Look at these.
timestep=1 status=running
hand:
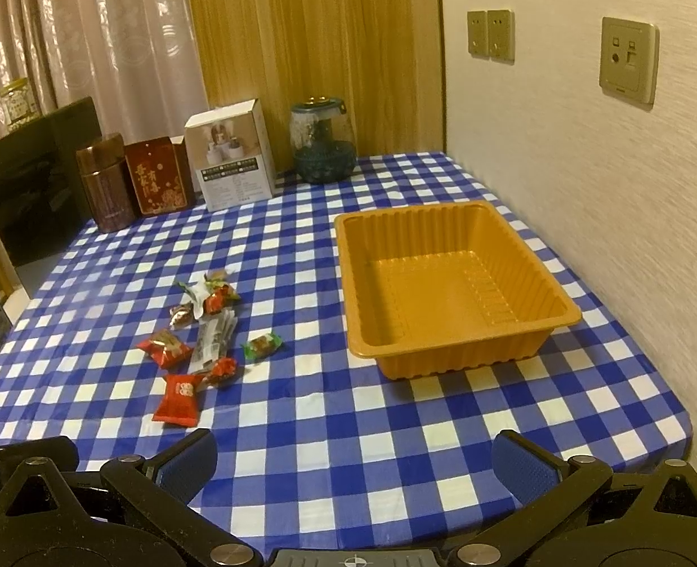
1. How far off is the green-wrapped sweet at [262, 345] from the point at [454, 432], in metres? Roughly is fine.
0.22 m
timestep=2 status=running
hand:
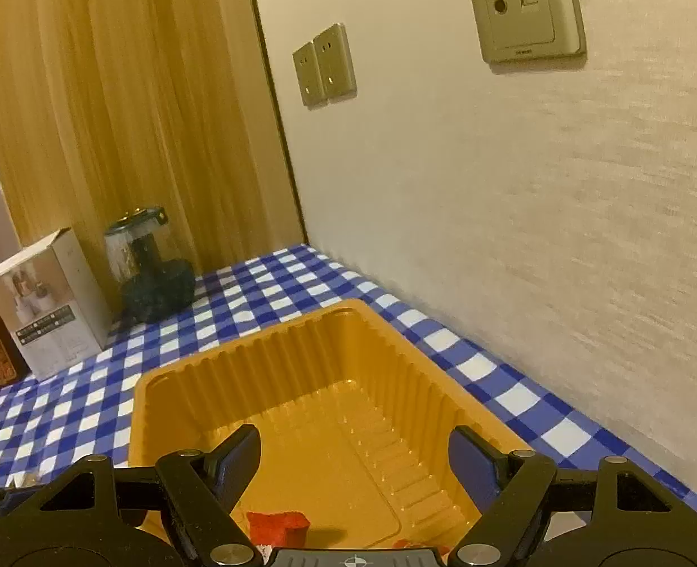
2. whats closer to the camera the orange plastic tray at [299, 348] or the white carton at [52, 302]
the orange plastic tray
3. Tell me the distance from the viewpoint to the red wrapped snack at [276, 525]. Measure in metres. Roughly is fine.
0.21 m
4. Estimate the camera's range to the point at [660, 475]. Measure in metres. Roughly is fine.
0.20 m
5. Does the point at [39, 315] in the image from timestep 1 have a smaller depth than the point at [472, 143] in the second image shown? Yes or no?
no
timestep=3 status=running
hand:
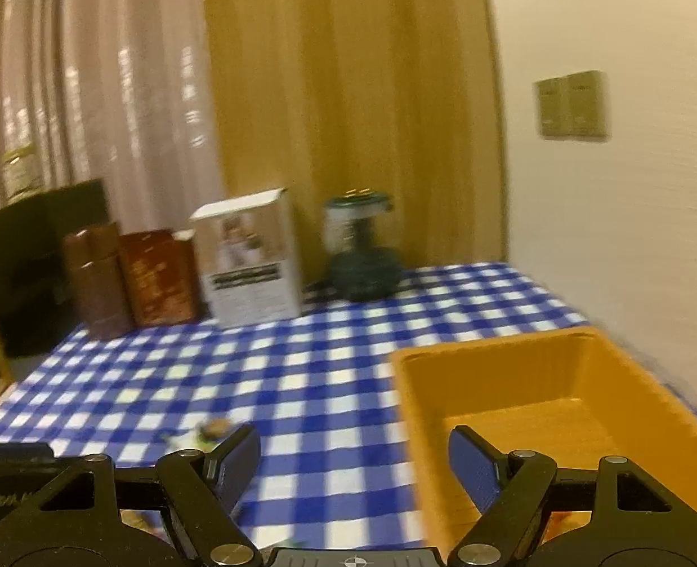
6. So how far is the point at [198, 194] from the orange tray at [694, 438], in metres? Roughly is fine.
1.61 m
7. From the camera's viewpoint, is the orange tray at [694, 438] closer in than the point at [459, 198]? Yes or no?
yes
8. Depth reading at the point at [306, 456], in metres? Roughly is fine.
0.34 m
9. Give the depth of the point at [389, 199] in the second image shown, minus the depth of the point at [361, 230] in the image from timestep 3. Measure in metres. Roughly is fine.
-0.18 m
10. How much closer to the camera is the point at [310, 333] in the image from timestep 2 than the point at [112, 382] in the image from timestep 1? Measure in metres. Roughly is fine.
0.06 m
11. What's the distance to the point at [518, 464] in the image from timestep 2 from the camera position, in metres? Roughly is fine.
0.09 m
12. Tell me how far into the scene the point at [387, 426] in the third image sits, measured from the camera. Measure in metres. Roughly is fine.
0.37 m
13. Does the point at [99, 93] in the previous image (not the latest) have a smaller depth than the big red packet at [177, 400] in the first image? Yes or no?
no
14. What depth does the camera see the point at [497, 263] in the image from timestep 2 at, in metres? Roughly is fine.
0.32 m
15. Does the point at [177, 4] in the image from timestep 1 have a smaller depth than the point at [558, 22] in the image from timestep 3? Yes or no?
no
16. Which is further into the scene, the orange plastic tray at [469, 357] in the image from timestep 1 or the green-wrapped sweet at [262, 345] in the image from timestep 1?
the green-wrapped sweet
